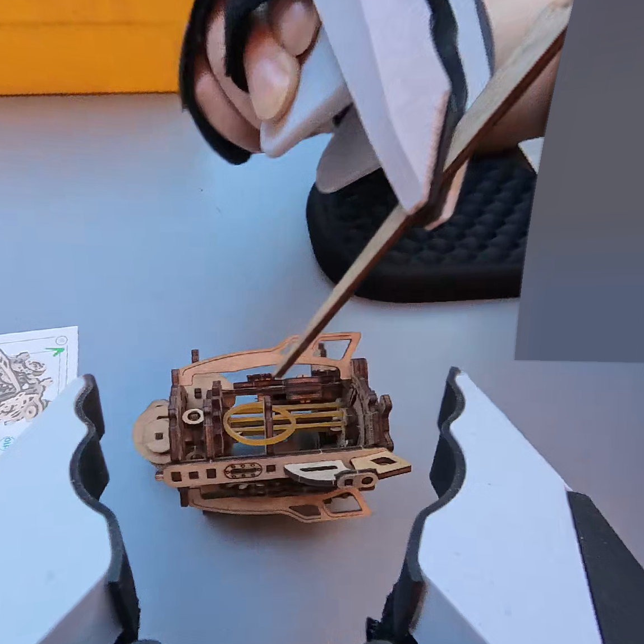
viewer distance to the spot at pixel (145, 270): 29.2 centimeters
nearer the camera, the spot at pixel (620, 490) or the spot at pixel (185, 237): The spot at pixel (620, 490)
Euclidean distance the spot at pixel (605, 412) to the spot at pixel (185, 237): 28.0 centimeters
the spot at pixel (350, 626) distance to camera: 17.7 centimeters
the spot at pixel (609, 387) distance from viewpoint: 28.5 centimeters
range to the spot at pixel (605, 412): 27.2 centimeters
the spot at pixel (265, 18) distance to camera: 15.5 centimeters
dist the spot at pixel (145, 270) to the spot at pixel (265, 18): 17.7 centimeters
